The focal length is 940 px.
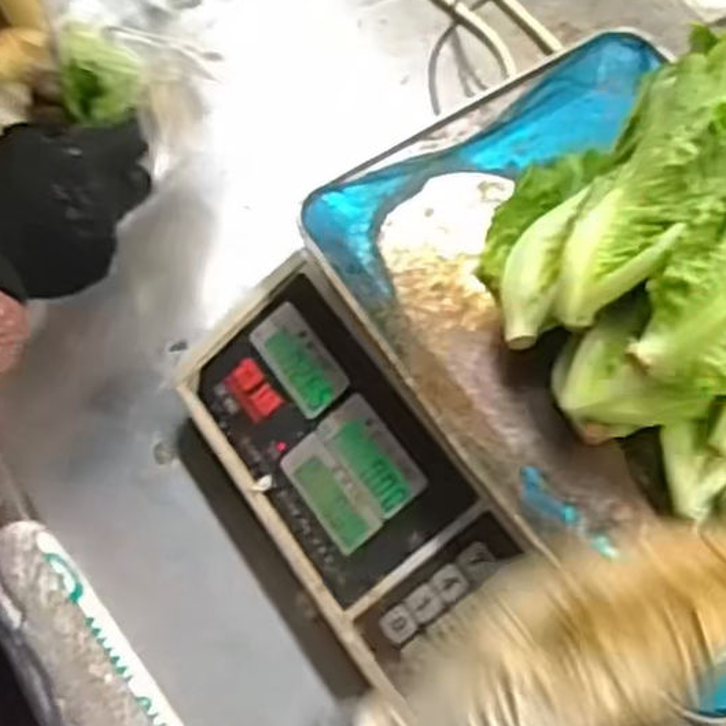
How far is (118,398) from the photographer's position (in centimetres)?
58.6

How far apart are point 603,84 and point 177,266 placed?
291 mm

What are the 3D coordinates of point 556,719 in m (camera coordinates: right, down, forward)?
(0.052, 0.097, 0.245)

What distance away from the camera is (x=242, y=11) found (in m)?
0.728

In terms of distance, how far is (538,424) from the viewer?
1.486 feet

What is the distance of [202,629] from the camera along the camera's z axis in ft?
1.664

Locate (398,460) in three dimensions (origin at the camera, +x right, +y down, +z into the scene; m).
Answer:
(0.018, 0.052, 0.479)

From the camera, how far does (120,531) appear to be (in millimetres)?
531

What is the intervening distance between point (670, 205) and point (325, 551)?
0.769ft

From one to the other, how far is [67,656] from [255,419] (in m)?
0.157

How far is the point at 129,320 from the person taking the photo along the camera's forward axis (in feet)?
2.028

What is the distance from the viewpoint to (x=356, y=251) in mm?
497

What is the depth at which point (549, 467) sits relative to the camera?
44.2 cm

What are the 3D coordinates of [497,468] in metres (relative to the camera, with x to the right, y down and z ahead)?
(0.063, 0.051, 0.439)

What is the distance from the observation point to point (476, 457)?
1.435ft
